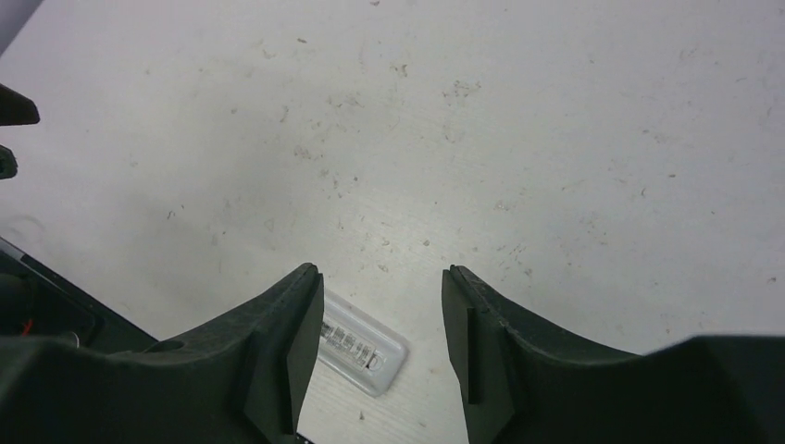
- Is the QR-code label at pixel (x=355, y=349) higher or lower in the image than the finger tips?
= Lower.
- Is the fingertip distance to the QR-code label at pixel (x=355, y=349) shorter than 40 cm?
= Yes.
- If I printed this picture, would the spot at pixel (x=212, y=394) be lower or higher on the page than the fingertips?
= Lower.
